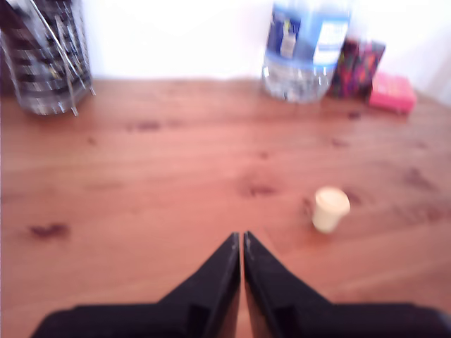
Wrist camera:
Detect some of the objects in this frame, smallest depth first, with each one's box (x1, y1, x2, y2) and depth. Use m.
1. small cream cup: [312, 187, 350, 233], 0.345 m
2. clear plastic water bottle: [262, 0, 351, 102], 0.601 m
3. dark multicolored box: [329, 38, 385, 97], 0.677 m
4. pink box: [369, 72, 416, 113], 0.694 m

